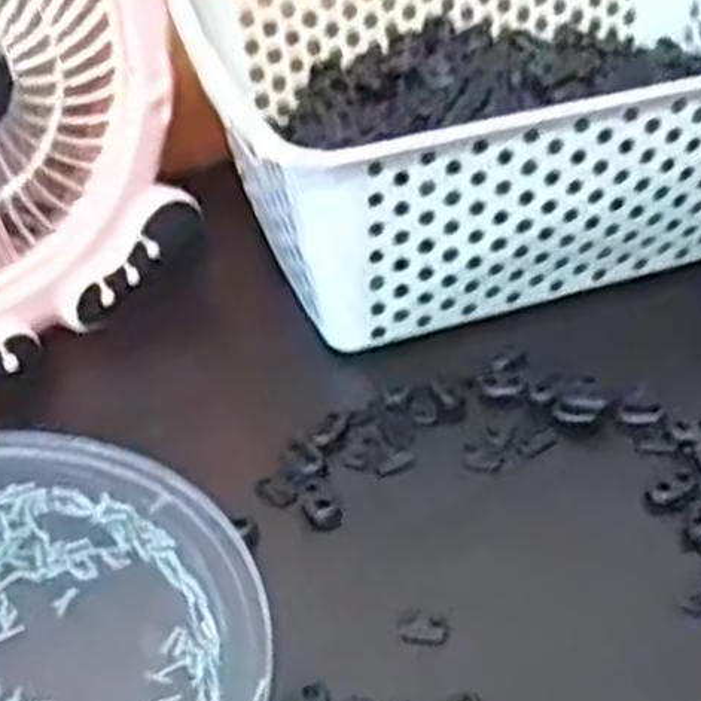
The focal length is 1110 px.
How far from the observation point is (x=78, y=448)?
47.2cm

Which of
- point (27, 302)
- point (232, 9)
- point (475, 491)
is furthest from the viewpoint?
point (232, 9)

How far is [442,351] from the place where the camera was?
52.4 cm

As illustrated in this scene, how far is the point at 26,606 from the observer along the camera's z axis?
415 mm

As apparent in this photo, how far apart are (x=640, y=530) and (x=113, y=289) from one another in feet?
0.90

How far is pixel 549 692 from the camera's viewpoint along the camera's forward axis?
1.501ft

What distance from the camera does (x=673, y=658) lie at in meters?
0.44

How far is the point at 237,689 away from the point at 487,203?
0.23 meters

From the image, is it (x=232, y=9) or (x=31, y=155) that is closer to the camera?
(x=31, y=155)

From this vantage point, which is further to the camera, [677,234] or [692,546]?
[677,234]

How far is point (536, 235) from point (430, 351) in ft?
0.24

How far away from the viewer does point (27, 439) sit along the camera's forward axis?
47.8 cm

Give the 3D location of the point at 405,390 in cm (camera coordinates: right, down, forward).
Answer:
(2.5, 1.8, 49.7)

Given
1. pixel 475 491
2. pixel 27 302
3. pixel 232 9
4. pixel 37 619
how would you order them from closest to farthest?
pixel 37 619 → pixel 475 491 → pixel 27 302 → pixel 232 9

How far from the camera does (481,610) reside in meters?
0.47

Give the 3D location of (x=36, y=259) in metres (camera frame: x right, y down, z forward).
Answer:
(-0.145, -0.041, 0.524)

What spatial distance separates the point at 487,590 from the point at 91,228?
0.25 metres

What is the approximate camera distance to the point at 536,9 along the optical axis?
0.68 metres

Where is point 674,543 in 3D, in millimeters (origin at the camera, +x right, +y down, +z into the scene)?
(129, 77, 434)

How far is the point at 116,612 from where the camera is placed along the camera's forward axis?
0.41 metres

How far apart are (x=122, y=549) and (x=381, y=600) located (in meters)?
0.11

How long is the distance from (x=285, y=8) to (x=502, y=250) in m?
0.21

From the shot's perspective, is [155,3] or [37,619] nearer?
[37,619]
